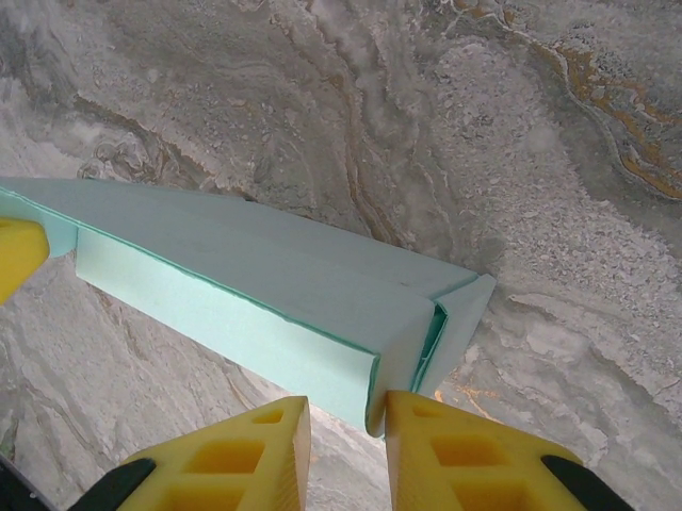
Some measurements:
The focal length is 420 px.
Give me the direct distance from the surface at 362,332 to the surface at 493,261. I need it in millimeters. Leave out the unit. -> 125
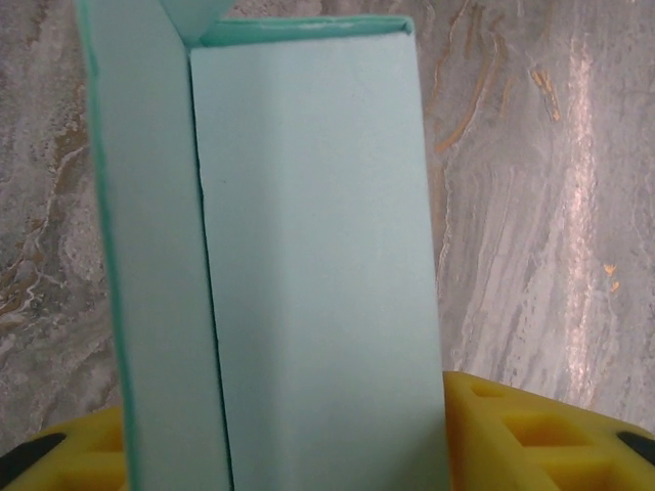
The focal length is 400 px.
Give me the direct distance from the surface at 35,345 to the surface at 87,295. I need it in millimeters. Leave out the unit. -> 37
